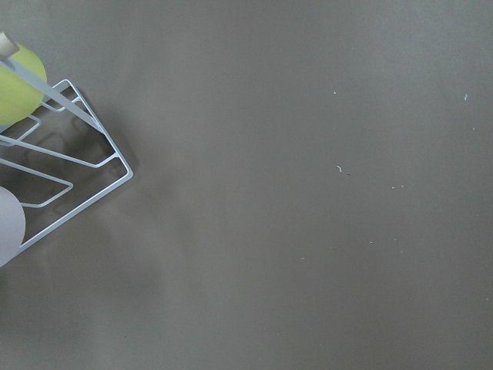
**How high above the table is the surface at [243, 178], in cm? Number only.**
0.0

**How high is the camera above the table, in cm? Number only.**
38.6

